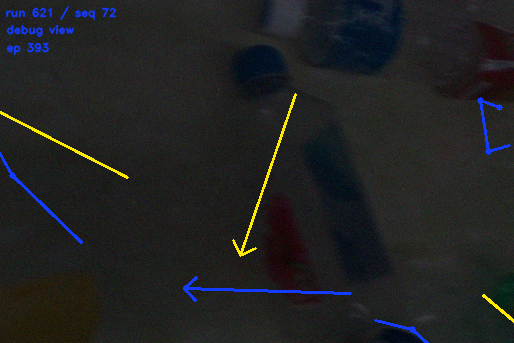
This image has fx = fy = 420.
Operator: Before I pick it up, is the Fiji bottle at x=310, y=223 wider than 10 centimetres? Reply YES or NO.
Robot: NO
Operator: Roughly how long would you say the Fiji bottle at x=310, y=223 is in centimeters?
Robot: 15.7 centimetres
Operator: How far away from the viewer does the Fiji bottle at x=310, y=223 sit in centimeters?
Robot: 18.9 centimetres
